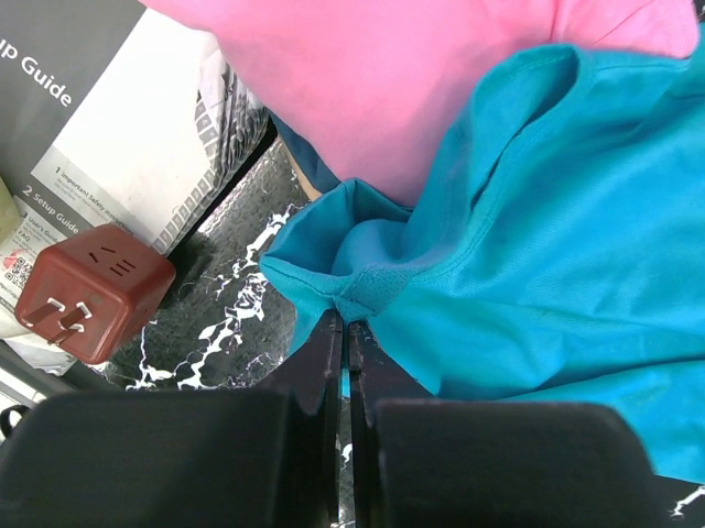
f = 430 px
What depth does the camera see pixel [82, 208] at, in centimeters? 27.8 cm
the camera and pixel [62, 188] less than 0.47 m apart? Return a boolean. True
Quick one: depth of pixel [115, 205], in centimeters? 27.6 cm
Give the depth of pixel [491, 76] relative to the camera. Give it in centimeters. 19.2 cm
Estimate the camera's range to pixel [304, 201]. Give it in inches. 11.5 in
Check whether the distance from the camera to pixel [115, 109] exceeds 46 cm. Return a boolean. False
